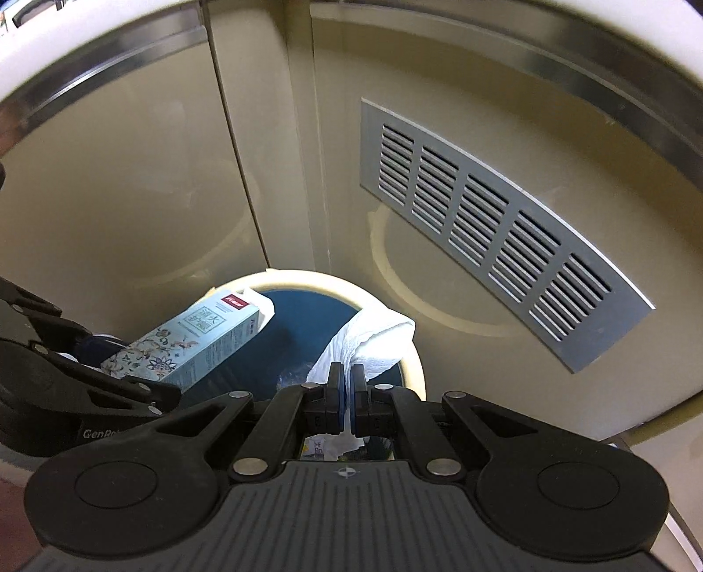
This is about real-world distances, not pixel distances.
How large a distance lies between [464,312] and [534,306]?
0.076 metres

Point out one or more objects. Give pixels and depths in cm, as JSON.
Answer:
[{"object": "grey vent grille", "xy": [492, 229], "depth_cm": 19.3}, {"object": "white paper towel", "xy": [373, 342], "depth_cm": 16.1}, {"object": "beige cabinet", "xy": [131, 175], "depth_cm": 23.3}]

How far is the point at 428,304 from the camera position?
1.006ft

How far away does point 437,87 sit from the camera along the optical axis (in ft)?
0.529

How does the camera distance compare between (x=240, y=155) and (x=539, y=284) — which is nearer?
(x=539, y=284)

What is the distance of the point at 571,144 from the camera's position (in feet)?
0.386

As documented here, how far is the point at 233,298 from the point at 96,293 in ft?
0.576

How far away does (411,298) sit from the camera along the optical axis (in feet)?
1.078

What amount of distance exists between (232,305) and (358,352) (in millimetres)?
147

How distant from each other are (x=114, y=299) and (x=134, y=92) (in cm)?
22.5

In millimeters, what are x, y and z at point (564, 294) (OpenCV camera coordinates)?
(128, 0, 167)

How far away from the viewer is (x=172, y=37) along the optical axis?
17.2 cm

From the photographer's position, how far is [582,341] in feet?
0.557

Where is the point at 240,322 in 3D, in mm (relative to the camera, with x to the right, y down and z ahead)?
(-87, 22, 248)

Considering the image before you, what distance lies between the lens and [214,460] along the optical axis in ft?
0.202

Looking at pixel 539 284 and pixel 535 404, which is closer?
pixel 539 284

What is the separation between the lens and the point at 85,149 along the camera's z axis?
0.607 feet

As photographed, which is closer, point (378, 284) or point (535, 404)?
point (535, 404)
